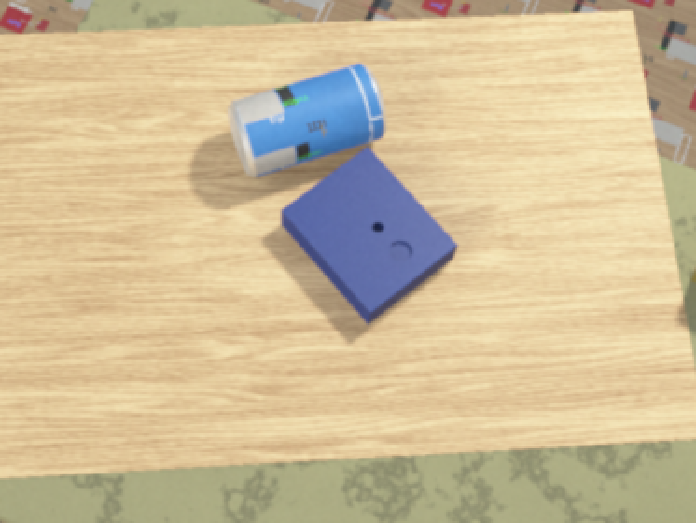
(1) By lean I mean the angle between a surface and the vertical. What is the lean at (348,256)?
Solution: ~90 degrees
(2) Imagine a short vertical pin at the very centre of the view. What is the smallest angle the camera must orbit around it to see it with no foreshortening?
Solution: ~68 degrees
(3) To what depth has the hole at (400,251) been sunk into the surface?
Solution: ~0.3 centimeters
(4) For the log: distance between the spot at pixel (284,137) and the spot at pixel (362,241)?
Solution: ~10.6 centimeters
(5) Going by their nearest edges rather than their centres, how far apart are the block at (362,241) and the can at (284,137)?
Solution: ~0.5 centimeters
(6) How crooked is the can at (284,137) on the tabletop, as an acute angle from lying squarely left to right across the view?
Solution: ~20 degrees
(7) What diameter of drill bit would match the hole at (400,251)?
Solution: ~1.9 centimeters
